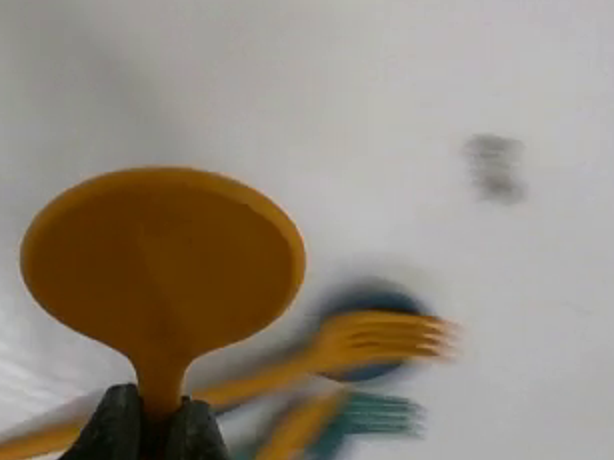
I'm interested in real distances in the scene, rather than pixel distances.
The direct distance between the spot at [221, 377] and the spot at [345, 141] works out to 0.090 m.
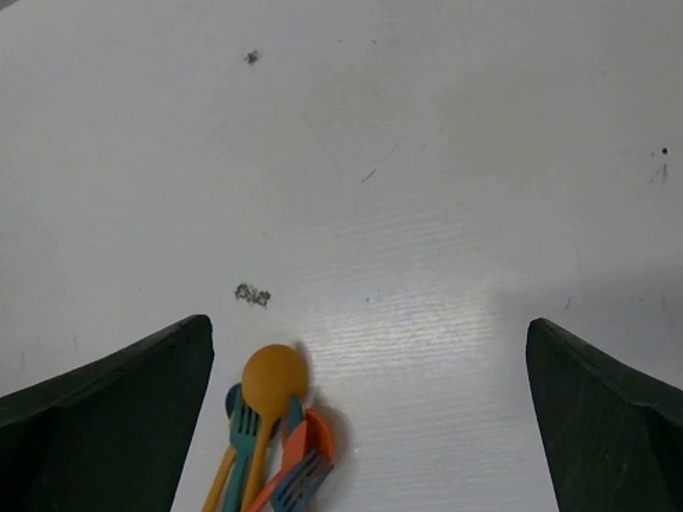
The direct distance between the spot at [548, 3] and the spot at [504, 217] works out to 0.126 m.
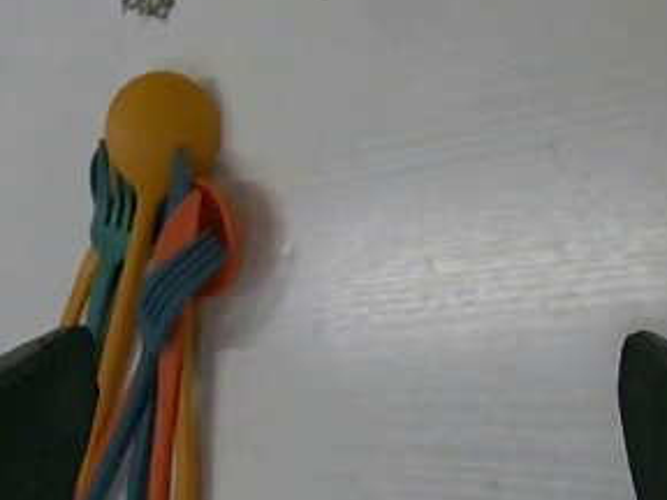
The direct distance between the spot at [110, 265] and the spot at [411, 353] works out to 0.129 m.
